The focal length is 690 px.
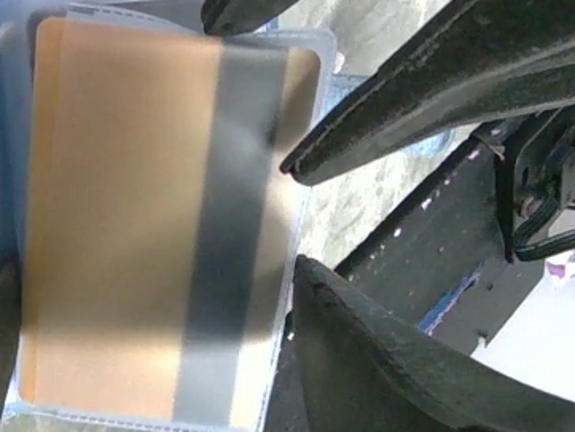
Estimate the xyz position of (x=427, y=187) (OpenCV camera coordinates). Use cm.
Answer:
(5.6, -1.2, 29.1)

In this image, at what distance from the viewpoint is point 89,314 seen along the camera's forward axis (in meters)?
0.140

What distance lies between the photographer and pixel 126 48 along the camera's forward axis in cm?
12.3

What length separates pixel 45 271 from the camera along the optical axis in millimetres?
135

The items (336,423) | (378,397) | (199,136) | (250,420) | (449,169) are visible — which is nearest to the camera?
(378,397)

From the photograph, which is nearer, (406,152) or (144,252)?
(144,252)

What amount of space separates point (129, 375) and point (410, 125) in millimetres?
80

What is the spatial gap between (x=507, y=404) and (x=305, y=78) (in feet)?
0.237

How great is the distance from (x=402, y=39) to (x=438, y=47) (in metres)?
0.153

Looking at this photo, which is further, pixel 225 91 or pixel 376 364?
pixel 225 91

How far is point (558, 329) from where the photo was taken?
1.592 ft

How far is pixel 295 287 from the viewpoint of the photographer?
5.80 inches

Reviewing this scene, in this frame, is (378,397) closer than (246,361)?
Yes

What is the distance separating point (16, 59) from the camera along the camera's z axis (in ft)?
0.423

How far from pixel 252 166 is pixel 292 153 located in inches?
0.54

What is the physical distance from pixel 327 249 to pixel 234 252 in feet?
0.353

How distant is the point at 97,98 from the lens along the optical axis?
12.6 cm

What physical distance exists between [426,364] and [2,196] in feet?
0.310

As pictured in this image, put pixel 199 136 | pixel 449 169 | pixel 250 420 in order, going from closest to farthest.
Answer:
pixel 199 136
pixel 250 420
pixel 449 169

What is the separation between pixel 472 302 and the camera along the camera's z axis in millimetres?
346

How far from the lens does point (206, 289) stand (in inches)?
5.54

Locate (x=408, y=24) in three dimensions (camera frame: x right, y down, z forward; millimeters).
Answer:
(41, -65, 241)

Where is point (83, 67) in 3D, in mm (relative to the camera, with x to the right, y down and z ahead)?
(-38, -28, 124)
